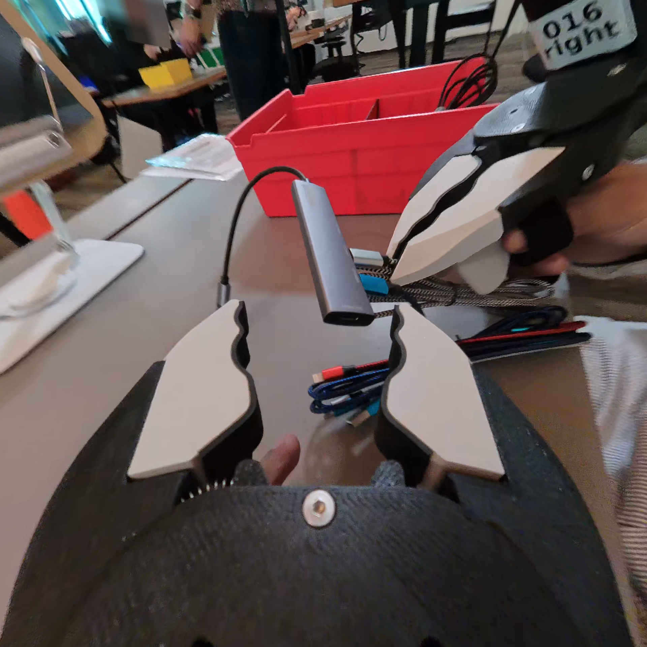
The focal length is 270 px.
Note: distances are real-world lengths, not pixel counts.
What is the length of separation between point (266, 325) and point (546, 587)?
0.766ft

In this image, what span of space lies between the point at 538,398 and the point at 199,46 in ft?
8.394

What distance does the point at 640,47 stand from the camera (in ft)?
0.419

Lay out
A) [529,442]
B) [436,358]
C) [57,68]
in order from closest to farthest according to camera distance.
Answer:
[529,442], [436,358], [57,68]

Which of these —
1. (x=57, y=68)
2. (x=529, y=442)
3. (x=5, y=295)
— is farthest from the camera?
(x=5, y=295)

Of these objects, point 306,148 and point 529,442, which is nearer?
point 529,442

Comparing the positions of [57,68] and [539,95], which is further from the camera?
[57,68]

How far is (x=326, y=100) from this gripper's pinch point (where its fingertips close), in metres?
0.435

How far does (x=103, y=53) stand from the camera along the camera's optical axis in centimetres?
221.7

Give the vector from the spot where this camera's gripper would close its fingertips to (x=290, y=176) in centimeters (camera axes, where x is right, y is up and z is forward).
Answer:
(-3.7, 16.6, 17.9)

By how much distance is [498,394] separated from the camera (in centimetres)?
7.7

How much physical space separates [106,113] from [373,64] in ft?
11.549

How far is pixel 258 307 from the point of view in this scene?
27.1cm

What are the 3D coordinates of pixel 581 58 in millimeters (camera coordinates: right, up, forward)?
(136, 140, 143)

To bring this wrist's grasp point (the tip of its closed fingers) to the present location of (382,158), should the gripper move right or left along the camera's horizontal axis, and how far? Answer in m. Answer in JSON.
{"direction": "right", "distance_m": 0.063}

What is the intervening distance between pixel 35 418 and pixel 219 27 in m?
1.481

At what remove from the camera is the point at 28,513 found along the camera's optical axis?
181mm

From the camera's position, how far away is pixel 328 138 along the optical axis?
0.920 ft

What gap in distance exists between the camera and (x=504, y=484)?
57 mm

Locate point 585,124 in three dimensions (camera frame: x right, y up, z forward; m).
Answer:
(0.117, 0.088, 0.121)

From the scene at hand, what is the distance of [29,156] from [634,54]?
1.412ft

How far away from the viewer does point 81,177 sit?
3.365 meters

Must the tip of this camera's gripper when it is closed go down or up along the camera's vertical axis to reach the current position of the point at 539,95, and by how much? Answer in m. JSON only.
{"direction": "up", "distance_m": 0.118}

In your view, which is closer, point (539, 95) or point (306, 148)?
point (539, 95)

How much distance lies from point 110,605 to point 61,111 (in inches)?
16.40

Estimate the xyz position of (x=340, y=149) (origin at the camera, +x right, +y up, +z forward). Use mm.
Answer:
(18, 183, 286)

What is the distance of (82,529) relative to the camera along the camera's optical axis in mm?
51
